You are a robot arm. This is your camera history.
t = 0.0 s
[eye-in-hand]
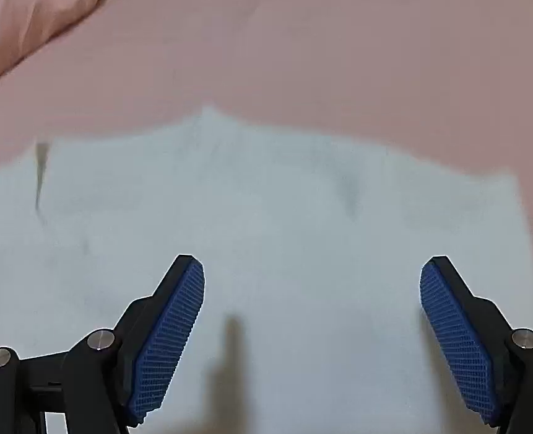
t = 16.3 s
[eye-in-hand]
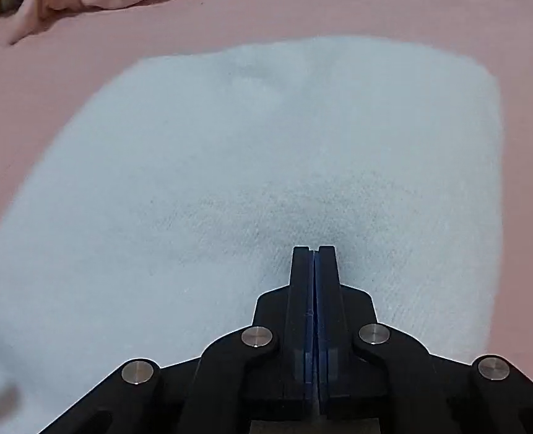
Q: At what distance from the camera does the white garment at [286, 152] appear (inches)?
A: 6.2 inches
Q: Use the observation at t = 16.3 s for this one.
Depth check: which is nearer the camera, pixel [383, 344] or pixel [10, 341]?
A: Pixel [383, 344]
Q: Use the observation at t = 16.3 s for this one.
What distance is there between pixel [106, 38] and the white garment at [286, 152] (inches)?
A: 13.3 inches
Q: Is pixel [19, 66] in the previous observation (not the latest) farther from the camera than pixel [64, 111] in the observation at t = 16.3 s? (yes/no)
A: Yes
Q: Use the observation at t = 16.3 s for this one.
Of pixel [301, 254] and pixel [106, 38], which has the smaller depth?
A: Pixel [301, 254]
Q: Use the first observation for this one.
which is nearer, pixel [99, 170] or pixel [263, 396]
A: Pixel [263, 396]
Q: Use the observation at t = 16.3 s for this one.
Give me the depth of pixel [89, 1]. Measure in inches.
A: 16.6 inches
